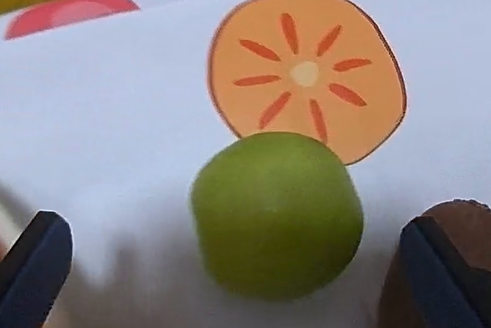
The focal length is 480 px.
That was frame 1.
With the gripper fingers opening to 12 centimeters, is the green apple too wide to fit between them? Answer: nope
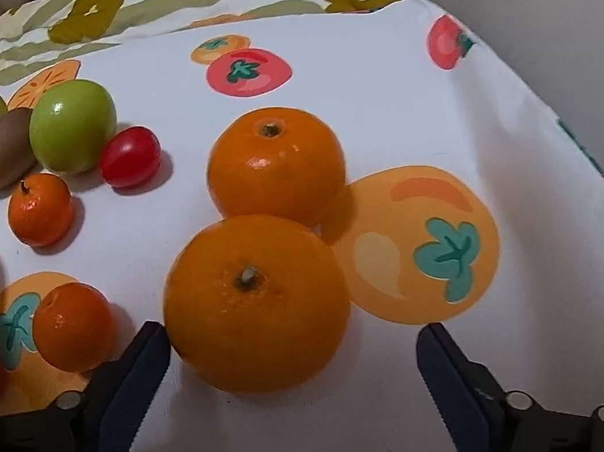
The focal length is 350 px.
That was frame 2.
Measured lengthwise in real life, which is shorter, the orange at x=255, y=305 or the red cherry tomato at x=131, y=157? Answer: the red cherry tomato
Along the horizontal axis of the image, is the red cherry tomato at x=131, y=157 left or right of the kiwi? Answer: right
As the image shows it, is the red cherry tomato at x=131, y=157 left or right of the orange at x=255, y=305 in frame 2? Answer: left
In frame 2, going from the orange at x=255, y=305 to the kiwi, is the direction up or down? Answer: up
